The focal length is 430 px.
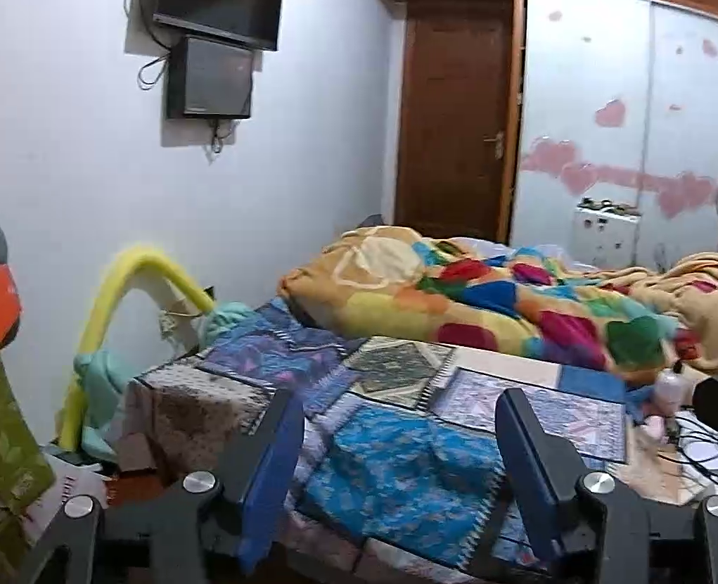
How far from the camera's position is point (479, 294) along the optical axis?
1.029 meters

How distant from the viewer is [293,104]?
78.03 inches

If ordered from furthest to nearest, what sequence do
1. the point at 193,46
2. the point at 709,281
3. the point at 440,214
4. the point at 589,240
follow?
the point at 440,214 → the point at 589,240 → the point at 193,46 → the point at 709,281

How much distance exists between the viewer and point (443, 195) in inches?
125.96

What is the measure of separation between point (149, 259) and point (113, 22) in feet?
2.536

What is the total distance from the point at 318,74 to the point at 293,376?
1.935m

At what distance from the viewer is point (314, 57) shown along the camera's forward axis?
80.81 inches

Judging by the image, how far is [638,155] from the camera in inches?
80.69

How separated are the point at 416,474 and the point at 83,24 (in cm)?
136.8

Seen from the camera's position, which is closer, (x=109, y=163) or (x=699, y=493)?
(x=699, y=493)

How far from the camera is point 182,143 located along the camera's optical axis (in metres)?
1.387

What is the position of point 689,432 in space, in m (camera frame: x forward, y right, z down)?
(0.655, 0.664, 0.292)

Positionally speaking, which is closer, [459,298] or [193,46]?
[459,298]

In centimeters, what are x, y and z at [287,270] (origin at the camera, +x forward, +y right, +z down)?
(225.2, -37.4, -11.2)

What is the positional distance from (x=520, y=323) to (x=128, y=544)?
3.095 ft

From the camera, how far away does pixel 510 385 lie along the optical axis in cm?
73.5

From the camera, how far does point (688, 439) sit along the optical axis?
636 millimetres
